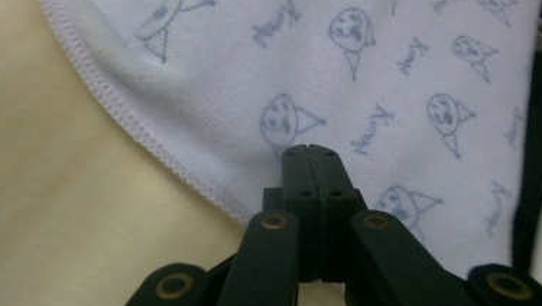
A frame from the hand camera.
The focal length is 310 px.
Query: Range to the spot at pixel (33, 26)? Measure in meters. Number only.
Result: 0.134
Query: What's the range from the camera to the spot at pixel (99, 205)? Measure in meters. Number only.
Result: 0.116
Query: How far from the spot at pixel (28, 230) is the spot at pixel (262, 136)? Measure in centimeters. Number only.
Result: 8.6
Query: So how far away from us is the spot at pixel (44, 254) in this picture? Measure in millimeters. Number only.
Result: 106
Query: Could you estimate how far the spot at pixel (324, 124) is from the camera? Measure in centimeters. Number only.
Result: 13.7
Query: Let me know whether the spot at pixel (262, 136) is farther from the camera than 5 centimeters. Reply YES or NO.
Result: YES.
